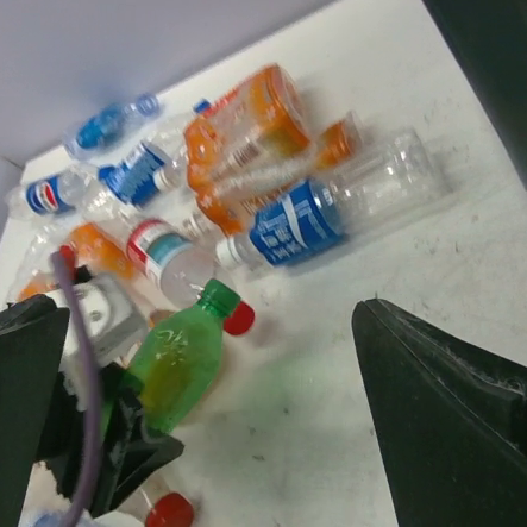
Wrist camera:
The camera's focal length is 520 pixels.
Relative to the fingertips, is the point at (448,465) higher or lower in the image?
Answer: lower
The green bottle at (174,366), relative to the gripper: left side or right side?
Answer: left
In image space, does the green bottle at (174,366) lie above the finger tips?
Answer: no
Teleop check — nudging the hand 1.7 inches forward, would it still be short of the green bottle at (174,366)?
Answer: yes
